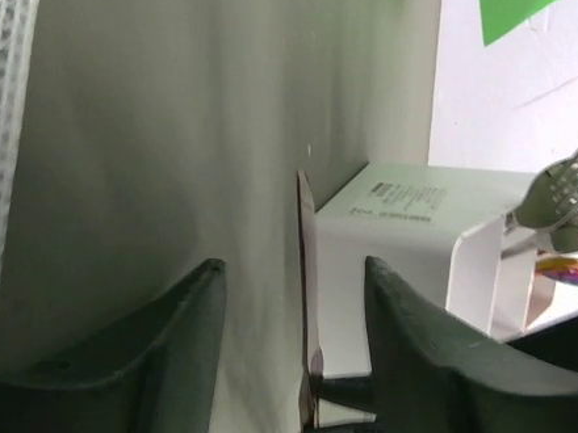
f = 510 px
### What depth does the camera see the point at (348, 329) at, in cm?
26.4

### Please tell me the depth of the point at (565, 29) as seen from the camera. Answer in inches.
26.1

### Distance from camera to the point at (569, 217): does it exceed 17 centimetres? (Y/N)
Y

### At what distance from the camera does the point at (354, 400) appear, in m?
0.184

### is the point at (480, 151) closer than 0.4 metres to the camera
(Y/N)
N

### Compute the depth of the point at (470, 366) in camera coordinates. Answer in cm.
7.3

